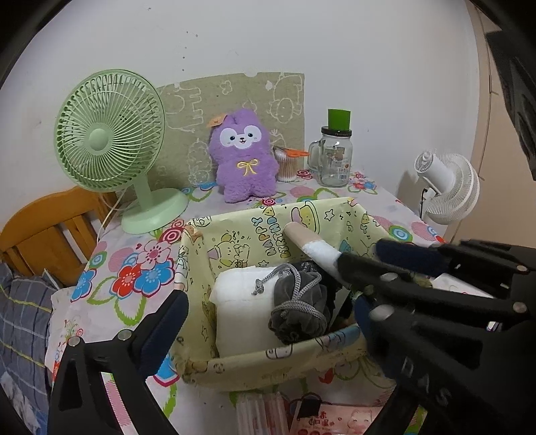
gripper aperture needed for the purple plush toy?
4.7 inches
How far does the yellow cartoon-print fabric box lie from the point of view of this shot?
8.8 inches
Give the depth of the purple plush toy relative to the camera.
15.7 inches
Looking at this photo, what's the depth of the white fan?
19.6 inches
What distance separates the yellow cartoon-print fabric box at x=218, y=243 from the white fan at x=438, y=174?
27.9 inches
